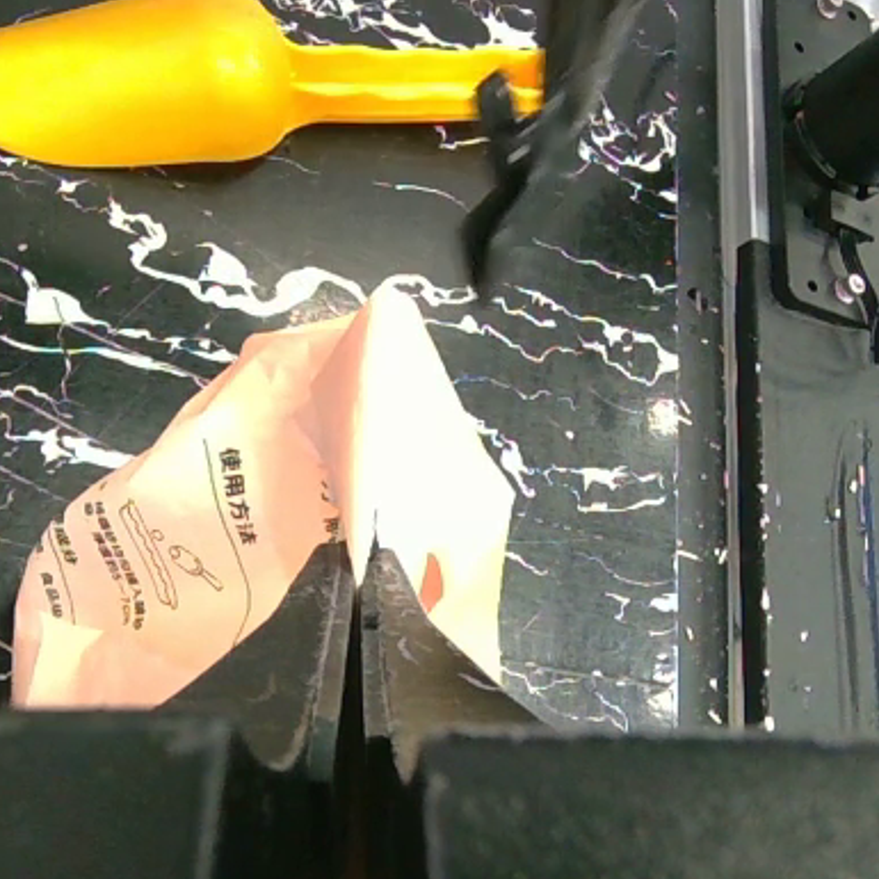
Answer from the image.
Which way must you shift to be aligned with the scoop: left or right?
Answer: left
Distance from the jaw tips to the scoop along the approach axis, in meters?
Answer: 0.206
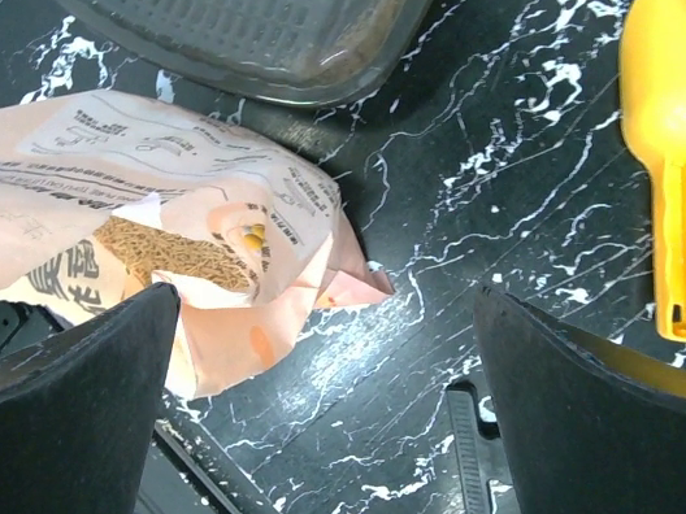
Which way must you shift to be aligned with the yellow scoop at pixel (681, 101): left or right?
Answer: right
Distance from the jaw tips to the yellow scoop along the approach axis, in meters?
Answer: 0.166
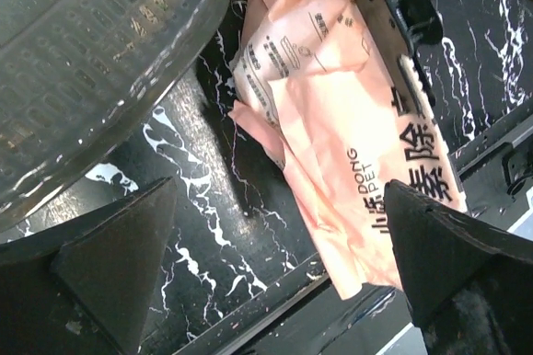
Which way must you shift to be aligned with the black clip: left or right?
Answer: right
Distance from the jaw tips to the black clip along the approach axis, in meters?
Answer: 0.080
